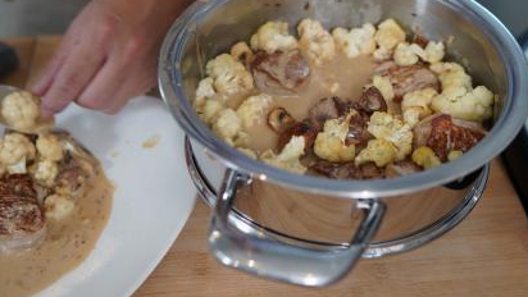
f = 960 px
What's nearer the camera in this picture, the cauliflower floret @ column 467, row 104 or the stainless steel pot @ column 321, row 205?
the stainless steel pot
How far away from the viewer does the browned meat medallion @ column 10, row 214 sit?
about 0.695 m
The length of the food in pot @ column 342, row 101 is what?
about 0.230 m
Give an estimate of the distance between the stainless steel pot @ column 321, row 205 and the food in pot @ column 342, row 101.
about 0.149 m
